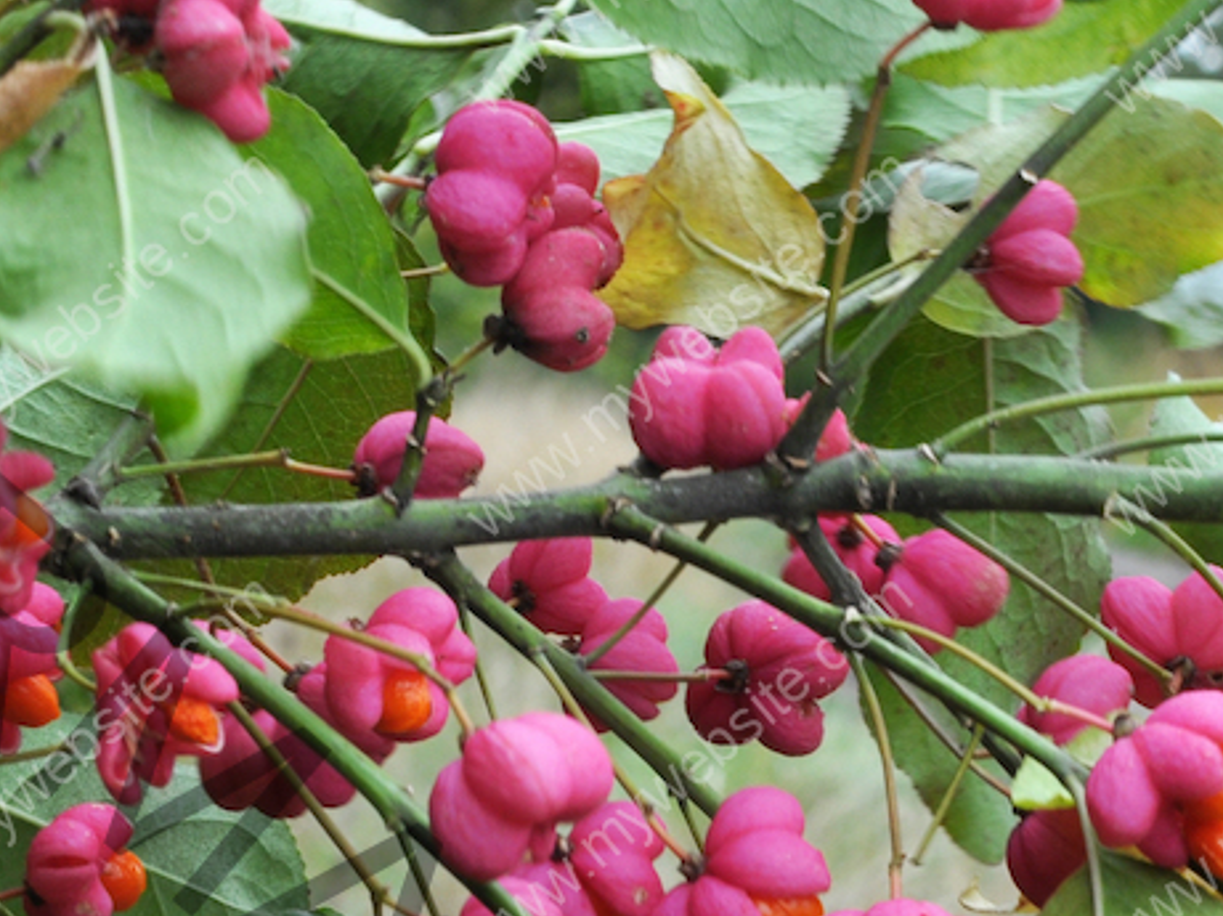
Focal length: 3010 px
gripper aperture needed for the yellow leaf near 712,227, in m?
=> 0.014 meters
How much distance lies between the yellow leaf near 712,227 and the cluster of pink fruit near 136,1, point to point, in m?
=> 0.060 meters
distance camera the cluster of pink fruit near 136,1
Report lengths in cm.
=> 17.5 centimeters
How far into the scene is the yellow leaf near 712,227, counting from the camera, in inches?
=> 8.6 inches
